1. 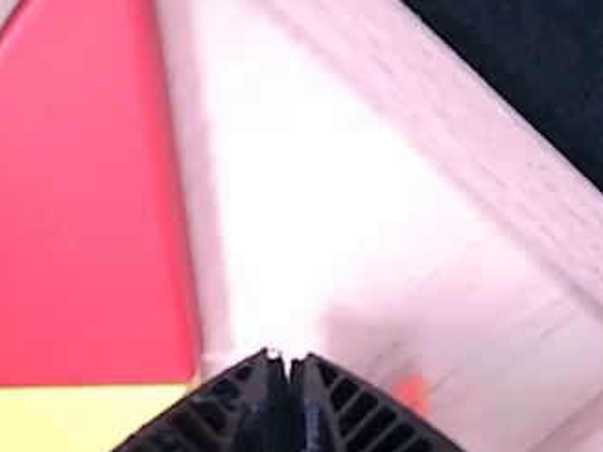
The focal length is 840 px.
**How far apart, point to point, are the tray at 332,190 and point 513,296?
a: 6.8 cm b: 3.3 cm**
b: 3.3 cm

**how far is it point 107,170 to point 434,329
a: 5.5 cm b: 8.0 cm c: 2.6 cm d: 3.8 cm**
a: 5.5 cm

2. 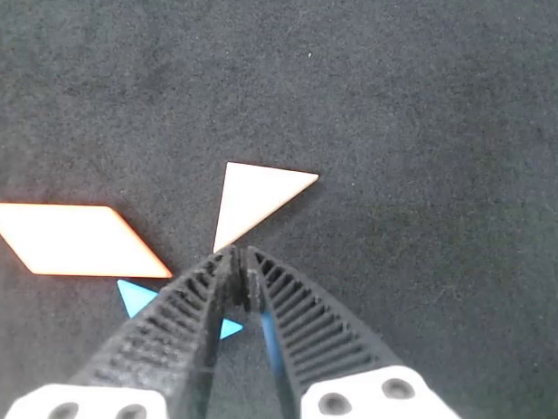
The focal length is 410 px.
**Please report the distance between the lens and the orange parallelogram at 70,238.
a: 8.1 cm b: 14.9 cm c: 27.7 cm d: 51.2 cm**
b: 14.9 cm

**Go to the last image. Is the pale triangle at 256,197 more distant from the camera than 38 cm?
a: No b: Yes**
a: No

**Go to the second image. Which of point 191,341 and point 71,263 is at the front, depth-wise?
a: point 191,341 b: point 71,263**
a: point 191,341

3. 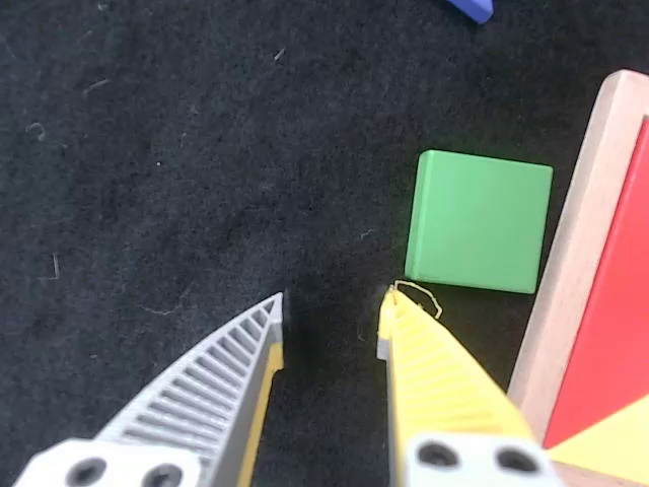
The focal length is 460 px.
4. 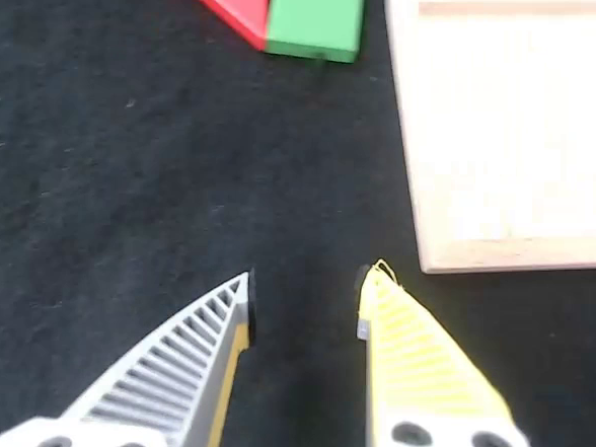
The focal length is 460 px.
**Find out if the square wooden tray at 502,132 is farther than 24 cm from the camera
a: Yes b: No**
b: No

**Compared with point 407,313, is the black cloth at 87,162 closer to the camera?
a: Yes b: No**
b: No

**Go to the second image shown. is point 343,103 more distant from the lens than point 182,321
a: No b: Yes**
b: Yes

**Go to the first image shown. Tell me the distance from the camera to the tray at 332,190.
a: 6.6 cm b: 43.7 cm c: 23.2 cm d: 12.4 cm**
d: 12.4 cm

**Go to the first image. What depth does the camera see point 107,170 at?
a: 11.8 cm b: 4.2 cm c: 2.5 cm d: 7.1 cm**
a: 11.8 cm

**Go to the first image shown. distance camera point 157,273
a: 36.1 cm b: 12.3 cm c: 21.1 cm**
b: 12.3 cm

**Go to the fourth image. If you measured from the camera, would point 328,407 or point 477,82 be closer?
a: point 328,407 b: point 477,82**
a: point 328,407

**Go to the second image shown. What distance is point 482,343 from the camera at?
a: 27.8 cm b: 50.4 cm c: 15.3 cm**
c: 15.3 cm

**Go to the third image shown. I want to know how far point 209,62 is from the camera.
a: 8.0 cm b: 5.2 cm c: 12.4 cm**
c: 12.4 cm

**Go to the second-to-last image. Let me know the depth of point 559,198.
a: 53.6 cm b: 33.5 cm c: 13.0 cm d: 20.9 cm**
c: 13.0 cm

